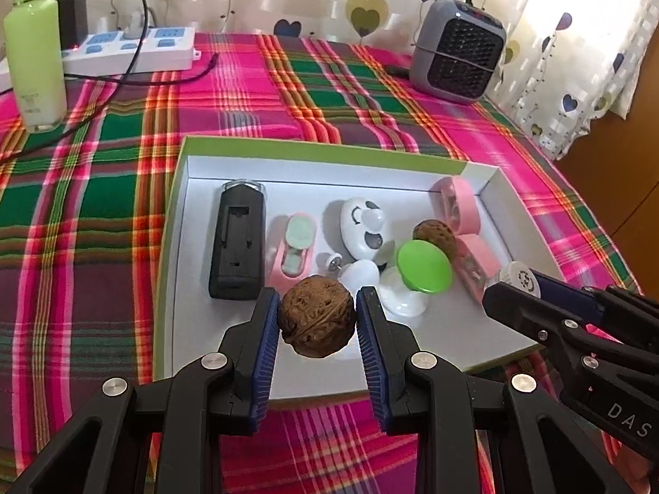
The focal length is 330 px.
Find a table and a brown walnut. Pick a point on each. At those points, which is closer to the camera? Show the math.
Table: pixel (47, 223), depth ~ 15.8 cm
Brown walnut: pixel (316, 322), depth ~ 10.6 cm
Compare the depths: 10.6 < 15.8
Answer: brown walnut
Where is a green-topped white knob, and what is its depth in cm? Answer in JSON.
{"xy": [421, 267], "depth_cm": 16.5}
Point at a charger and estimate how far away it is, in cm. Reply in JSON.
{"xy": [71, 18], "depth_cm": 23.2}
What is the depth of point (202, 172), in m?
0.205
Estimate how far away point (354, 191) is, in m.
0.234
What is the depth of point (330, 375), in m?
0.147
